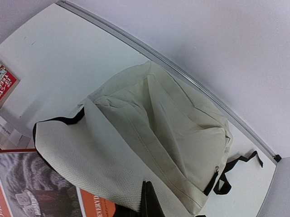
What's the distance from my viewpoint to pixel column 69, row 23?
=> 46 cm
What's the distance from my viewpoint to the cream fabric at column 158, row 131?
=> 32 cm
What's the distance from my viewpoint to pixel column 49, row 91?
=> 37 cm
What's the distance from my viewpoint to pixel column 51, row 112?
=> 35 cm
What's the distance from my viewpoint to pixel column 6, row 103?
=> 33 cm
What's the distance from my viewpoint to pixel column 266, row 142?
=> 43 cm
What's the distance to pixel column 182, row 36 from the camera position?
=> 37 cm
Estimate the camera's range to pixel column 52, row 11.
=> 47 cm
